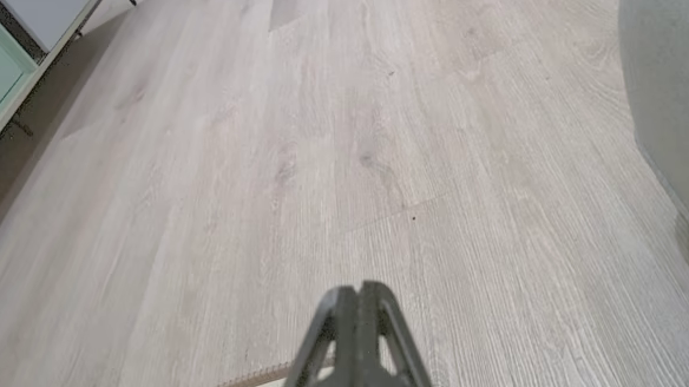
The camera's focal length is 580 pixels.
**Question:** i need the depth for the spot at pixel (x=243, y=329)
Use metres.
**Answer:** 0.833 m

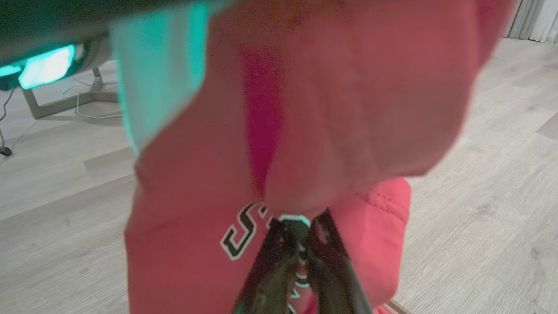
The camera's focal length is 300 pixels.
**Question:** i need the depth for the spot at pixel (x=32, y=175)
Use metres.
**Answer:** 1.084 m

